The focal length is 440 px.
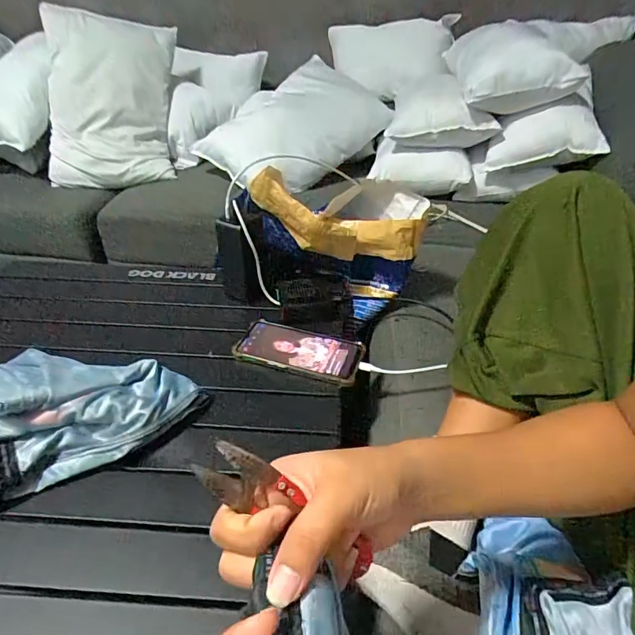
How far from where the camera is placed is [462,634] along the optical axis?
1.236 ft

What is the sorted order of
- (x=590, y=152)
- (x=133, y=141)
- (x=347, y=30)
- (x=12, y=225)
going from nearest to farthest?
(x=590, y=152) < (x=12, y=225) < (x=133, y=141) < (x=347, y=30)

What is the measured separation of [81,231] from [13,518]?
86.5 cm

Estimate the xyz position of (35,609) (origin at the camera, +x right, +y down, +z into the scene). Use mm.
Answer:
(-223, 231, 351)

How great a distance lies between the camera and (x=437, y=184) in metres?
1.141

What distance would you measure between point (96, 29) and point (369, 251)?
3.434 feet

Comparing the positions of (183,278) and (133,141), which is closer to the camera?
(183,278)

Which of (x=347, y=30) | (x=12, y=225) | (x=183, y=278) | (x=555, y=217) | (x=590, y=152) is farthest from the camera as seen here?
(x=347, y=30)

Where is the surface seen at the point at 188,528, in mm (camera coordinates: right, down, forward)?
(-118, 193, 404)

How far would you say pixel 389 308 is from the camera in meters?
0.739

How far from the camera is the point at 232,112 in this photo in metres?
1.319

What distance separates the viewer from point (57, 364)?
0.497 m

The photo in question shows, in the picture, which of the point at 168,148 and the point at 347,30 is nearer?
the point at 168,148

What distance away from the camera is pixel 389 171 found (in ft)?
3.963

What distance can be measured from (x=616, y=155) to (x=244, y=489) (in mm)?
1134

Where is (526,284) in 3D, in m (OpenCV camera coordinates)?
(0.207, -0.033, 0.437)

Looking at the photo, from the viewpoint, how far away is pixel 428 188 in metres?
1.161

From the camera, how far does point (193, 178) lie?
1335mm

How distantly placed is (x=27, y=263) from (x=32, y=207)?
15.3 centimetres

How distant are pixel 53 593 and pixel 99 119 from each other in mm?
1212

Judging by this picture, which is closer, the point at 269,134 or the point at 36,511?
the point at 36,511

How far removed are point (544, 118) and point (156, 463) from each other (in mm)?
1100

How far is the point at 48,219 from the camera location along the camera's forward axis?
1096 mm
